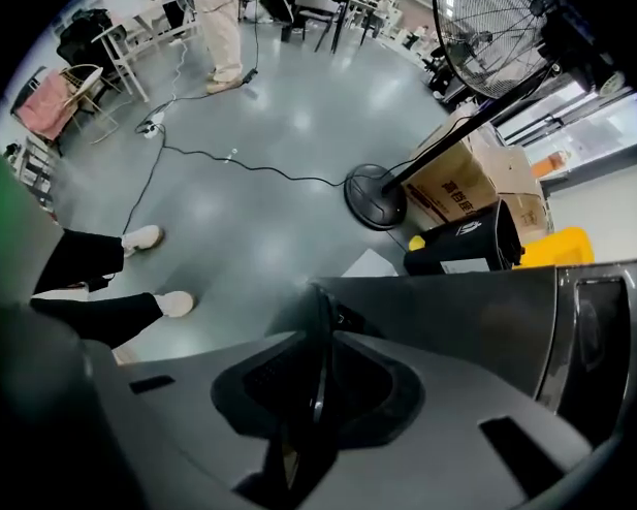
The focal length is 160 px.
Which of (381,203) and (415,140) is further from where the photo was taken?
(415,140)

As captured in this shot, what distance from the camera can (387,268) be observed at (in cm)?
75.4

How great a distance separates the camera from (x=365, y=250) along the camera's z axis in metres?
0.81

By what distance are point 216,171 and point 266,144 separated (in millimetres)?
314

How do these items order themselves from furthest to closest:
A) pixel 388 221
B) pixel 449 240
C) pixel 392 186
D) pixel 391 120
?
pixel 391 120 → pixel 388 221 → pixel 392 186 → pixel 449 240

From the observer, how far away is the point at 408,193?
91.6 cm

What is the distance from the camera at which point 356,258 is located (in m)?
0.79

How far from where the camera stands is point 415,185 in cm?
82.9

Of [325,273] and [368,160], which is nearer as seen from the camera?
[325,273]

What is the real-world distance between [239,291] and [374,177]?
3.062 ft

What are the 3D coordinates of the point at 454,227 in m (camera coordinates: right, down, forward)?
(0.689, -0.141, 0.639)

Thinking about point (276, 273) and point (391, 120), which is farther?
point (391, 120)

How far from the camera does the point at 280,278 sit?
693mm

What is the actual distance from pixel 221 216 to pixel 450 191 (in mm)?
1220

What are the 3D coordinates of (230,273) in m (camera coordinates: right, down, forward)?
(-0.392, 0.080, 0.641)

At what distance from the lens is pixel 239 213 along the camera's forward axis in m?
0.68

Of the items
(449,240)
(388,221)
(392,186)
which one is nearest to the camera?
(449,240)

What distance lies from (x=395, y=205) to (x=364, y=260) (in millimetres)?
379

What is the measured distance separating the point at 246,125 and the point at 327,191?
64.7 centimetres

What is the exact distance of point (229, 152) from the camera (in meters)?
0.69

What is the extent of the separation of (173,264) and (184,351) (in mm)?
422

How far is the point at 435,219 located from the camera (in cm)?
94.5

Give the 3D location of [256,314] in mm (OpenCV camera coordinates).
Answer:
(-278, 267, 648)
